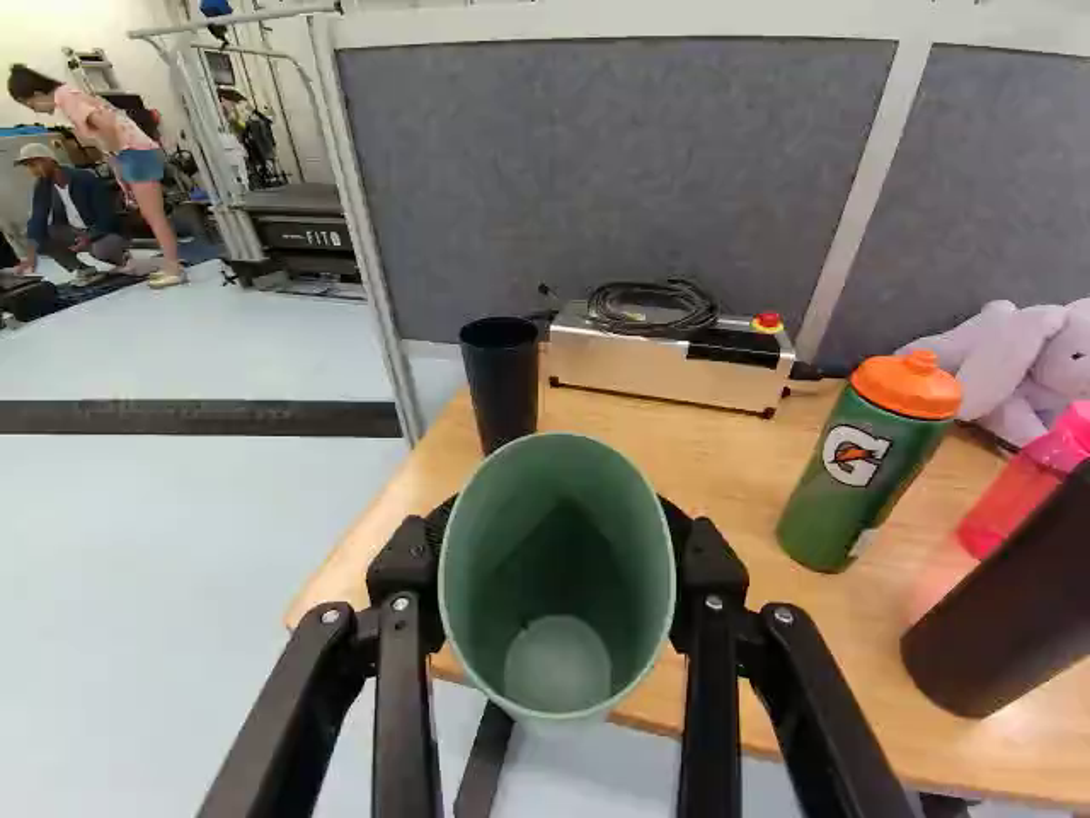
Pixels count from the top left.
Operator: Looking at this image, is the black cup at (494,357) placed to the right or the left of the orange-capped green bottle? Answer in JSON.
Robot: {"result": "left"}
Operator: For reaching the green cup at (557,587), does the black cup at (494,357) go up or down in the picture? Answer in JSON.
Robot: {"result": "down"}
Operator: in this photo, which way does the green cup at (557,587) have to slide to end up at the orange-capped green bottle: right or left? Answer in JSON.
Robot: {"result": "right"}
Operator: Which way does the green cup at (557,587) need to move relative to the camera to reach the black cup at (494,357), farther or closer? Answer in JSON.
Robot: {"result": "farther"}
